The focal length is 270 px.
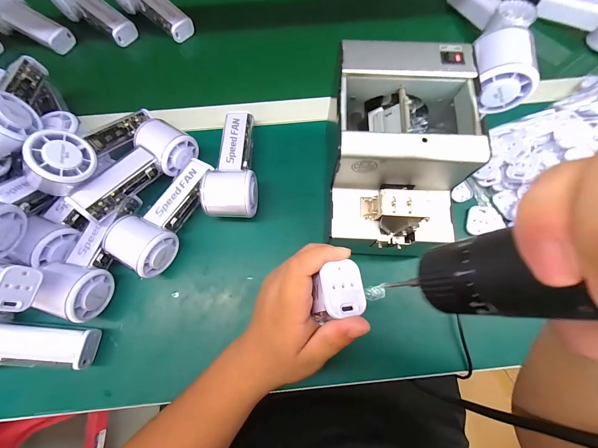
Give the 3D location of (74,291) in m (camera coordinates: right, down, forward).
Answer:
(-0.227, 0.068, 0.273)

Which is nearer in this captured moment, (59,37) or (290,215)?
(290,215)

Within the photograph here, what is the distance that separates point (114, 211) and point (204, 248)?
0.113 meters

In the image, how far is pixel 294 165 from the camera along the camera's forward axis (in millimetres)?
378

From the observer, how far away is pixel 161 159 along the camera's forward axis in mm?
330

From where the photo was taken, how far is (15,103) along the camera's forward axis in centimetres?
29.5

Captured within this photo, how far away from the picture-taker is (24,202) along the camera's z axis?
29.2 cm

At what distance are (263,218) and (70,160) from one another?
8.46 inches

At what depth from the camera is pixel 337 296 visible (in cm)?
18.4

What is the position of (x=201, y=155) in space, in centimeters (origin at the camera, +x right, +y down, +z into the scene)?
(-13.7, -9.7, 38.0)

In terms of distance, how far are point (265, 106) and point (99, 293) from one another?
0.345 m

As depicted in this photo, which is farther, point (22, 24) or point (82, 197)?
point (22, 24)

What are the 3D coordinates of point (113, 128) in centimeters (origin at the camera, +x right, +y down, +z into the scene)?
(-23.2, -11.9, 33.8)

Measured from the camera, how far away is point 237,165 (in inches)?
13.43

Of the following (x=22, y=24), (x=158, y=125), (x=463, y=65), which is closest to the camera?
(x=463, y=65)

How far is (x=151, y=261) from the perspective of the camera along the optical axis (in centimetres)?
29.9

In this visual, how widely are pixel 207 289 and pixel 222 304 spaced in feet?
0.087

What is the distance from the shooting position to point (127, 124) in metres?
0.348

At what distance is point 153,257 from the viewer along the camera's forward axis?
0.299 metres

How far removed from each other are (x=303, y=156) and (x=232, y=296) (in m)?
0.210

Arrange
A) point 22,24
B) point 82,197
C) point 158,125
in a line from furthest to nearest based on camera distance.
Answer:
point 22,24 > point 158,125 > point 82,197

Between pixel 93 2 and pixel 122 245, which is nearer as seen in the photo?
pixel 122 245

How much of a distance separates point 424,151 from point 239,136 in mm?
234
